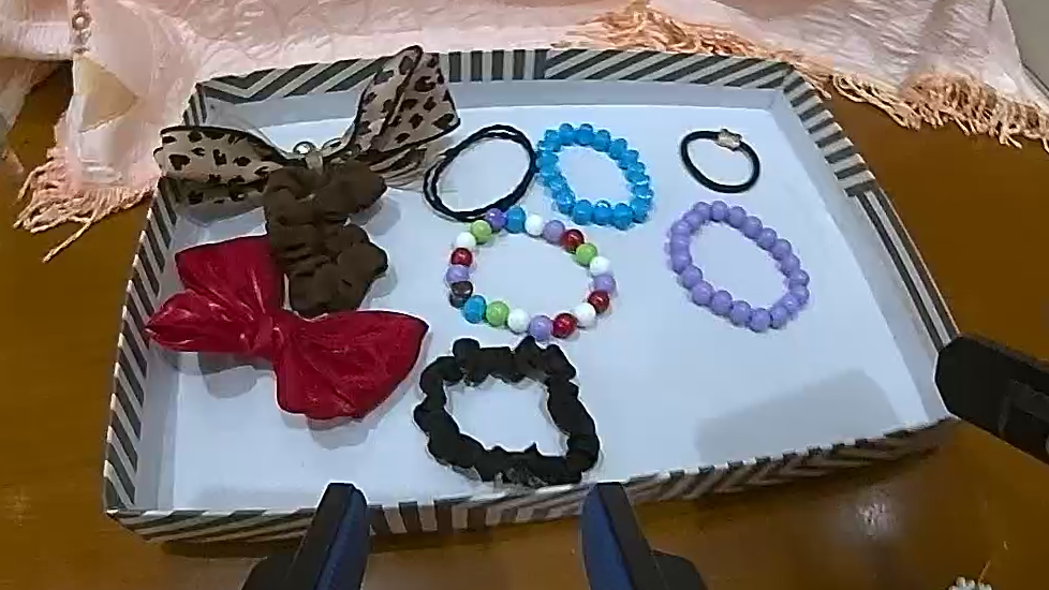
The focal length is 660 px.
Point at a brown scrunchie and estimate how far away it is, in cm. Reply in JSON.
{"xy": [323, 246], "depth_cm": 26.4}
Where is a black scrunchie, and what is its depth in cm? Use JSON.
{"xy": [511, 466], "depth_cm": 21.0}
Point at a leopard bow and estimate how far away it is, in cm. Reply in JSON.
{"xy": [409, 112], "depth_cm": 29.9}
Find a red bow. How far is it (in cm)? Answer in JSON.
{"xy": [307, 348], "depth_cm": 23.7}
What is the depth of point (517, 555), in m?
0.22
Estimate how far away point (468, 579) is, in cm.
21.2
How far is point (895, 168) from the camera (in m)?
0.34
